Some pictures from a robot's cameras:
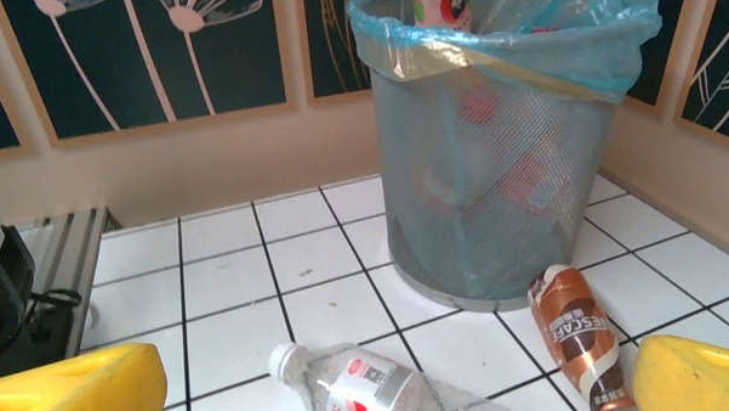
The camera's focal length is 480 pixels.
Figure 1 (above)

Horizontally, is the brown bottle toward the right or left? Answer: right
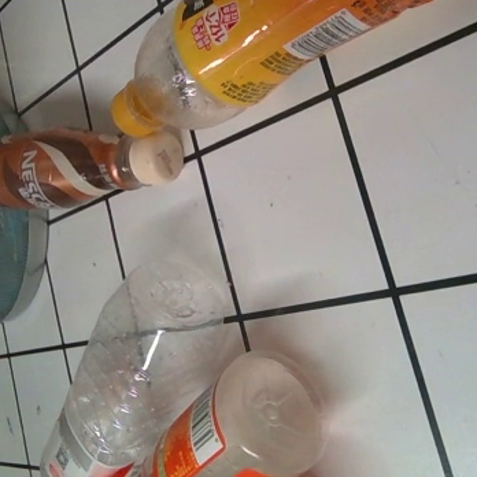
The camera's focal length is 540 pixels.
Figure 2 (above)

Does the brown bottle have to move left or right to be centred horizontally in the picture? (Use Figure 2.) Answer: right
